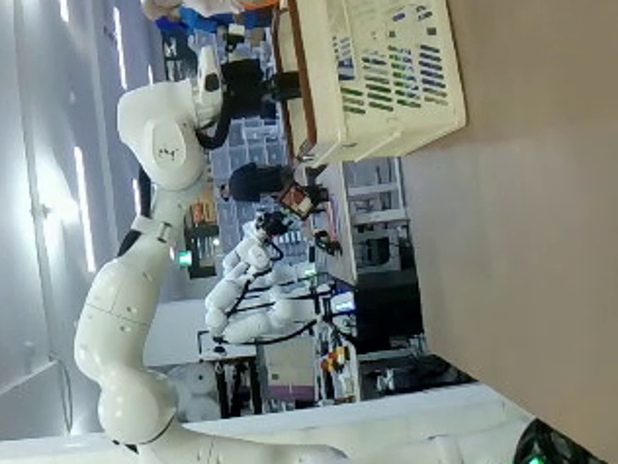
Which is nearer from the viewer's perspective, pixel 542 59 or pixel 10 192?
pixel 542 59

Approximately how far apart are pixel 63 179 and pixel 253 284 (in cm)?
179.9

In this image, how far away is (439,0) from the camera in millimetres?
852

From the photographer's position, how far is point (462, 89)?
857 mm

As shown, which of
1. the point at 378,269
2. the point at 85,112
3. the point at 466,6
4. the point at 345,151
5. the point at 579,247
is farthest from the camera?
the point at 85,112

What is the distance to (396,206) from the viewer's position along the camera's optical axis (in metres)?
3.722

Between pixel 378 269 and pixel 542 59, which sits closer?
pixel 542 59

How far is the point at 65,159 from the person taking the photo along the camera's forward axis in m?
4.715

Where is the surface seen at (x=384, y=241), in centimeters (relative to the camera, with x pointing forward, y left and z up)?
(368.6, -39.3, -4.8)

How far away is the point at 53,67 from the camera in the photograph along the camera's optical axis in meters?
4.651

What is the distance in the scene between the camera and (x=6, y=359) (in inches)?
138.16

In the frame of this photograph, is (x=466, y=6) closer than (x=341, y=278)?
Yes

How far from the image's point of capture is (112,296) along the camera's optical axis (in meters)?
1.021

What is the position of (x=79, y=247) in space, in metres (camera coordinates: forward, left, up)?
(4.714, 1.579, -0.092)

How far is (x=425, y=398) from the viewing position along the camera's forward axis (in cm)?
216.4

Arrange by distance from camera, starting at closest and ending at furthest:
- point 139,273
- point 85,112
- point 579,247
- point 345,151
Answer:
1. point 579,247
2. point 345,151
3. point 139,273
4. point 85,112

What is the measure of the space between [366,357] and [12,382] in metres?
1.902

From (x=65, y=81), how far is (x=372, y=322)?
288.5cm

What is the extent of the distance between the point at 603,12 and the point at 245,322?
322.5 centimetres

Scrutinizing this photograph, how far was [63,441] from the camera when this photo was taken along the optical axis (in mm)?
2237

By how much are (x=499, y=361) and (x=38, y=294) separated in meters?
3.795

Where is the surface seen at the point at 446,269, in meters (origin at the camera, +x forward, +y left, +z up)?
(1.042, -0.206, -0.053)

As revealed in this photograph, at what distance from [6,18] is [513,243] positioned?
4.266m
